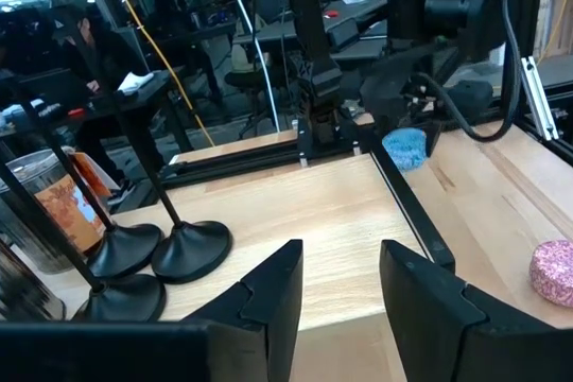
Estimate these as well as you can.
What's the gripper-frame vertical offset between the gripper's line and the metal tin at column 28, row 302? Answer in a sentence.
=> That's 9.4 cm down, gripper frame.
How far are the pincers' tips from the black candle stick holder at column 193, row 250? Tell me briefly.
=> About 19.5 cm straight-line.
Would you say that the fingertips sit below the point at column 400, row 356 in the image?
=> No.
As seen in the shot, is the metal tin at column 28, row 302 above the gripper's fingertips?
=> No.
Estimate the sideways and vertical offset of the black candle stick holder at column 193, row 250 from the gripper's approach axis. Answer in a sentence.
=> Move the gripper 10.3 cm left and 8.0 cm down.
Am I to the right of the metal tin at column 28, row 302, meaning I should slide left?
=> yes
